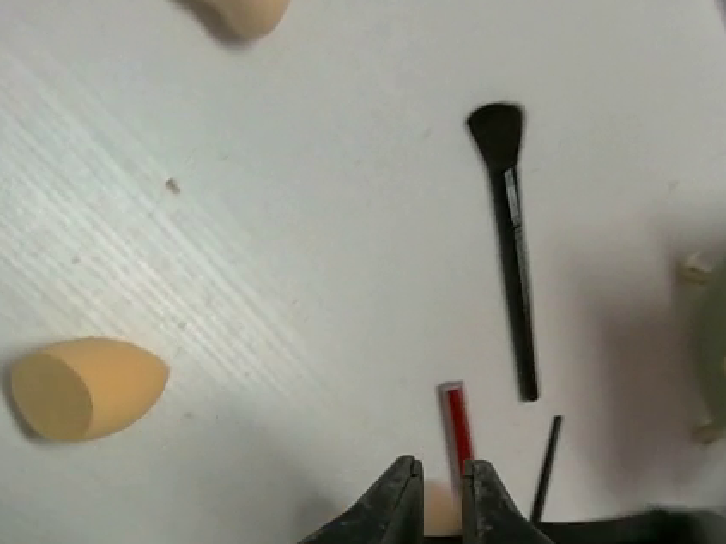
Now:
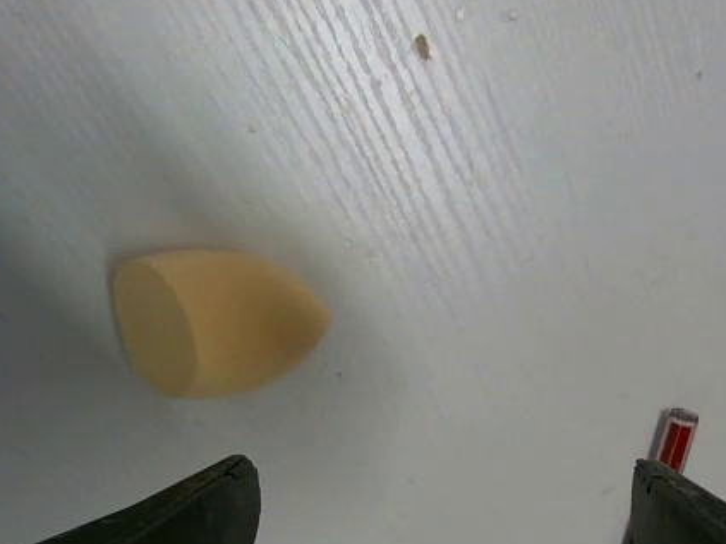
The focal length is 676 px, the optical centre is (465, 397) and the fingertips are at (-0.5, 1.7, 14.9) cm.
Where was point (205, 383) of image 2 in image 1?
[97, 427]
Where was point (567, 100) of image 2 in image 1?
[279, 195]
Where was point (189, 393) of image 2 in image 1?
[86, 437]
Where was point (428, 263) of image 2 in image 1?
[225, 320]
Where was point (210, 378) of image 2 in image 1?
[100, 423]
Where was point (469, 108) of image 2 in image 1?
[216, 215]
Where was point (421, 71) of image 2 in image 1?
[177, 200]
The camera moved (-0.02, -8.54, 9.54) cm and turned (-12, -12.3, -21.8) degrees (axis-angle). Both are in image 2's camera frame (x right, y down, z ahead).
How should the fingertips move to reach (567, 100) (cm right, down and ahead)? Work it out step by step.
In image 1: (279, 195)
Lens distortion: small
With the camera's turn undone = (279, 195) rotated by (12, 12.3, 21.8) degrees = (537, 5)
Parallax in y = 5 − 100 = -95 px
Pixels from centre = 5 − 397 = -392 px
Depth = (focal length × move down − pixels from centre × move ahead) / parallax = (676 × (-8.54) − (-392) × 9.54) / (-95) = (-5773.04 − (-3739.68)) / (-95) = -2033.36 / (-95) = 21.4 cm
Right of the camera = (x − centre x) × depth / focal length = (567 − 465) × 21.4 / 676 = 3.2 cm
Down from the camera = (y − centre y) × depth / focal length = (100 − 397) × 21.4 / 676 = -9.4 cm
From the fingertips = (right, down, depth) − fingertips = (3.2, -9.4, 21.4) − (-0.5, 1.7, 14.9) = (3.7, -11.1, 6.5) cm
If I closed now, would that point be between the fingertips? no
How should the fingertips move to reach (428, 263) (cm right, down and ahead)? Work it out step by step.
In image 1: (225, 320)
Lens distortion: small
With the camera's turn undone = (225, 320) rotated by (12, 12.3, 21.8) degrees = (440, 122)
Parallax in y = 122 − 263 = -141 px
Pixels from centre = 122 − 397 = -275 px
Depth = (focal length × move down − pixels from centre × move ahead) / parallax = (676 × (-8.54) − (-275) × 9.54) / (-141) = (-5773.04 − (-2623.5)) / (-141) = -3149.54 / (-141) = 22.3 cm
Right of the camera = (x − centre x) × depth / focal length = (428 − 465) × 22.3 / 676 = -1.2 cm
Down from the camera = (y − centre y) × depth / focal length = (263 − 397) × 22.3 / 676 = -4.4 cm
From the fingertips = (right, down, depth) − fingertips = (-1.2, -4.4, 22.3) − (-0.5, 1.7, 14.9) = (-0.7, -6.1, 7.4) cm
If I closed now, would that point be between the fingertips? no
